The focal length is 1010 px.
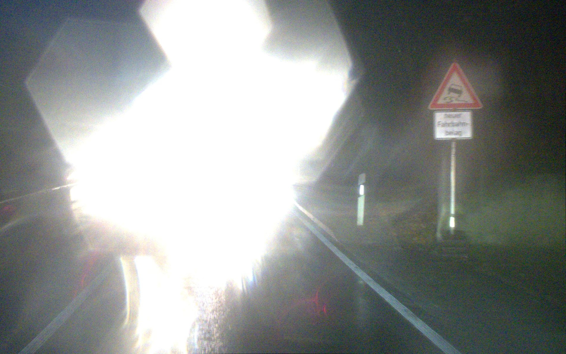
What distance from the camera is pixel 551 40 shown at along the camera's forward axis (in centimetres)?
2015

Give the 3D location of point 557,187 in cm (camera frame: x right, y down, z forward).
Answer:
(448, 22, 1638)

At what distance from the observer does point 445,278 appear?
13.0 meters

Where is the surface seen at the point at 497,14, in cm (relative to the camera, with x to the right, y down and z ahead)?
(412, -301, 1924)

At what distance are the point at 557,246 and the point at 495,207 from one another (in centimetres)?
118

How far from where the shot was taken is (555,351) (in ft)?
26.7

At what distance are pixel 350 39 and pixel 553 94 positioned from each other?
29.7 m

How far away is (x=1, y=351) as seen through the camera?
26.4 feet

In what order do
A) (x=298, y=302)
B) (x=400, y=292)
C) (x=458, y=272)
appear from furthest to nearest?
(x=298, y=302) > (x=458, y=272) > (x=400, y=292)

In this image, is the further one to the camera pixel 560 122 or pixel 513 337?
pixel 560 122

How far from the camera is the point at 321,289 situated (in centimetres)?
4964

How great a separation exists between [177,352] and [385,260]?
729 centimetres

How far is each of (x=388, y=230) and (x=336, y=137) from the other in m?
31.0

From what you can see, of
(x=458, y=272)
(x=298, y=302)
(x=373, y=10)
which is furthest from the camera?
(x=298, y=302)

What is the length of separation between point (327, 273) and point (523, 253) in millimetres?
33306

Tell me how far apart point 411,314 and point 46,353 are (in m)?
3.84

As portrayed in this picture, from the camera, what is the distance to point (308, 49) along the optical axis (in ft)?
163

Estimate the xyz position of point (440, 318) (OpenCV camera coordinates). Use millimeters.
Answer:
(1586, 1426, 10025)

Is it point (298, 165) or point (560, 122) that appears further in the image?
point (298, 165)

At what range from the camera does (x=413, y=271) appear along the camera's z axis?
552 inches

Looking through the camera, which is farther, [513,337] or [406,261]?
[406,261]

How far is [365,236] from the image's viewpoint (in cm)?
1860

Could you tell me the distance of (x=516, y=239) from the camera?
657 inches
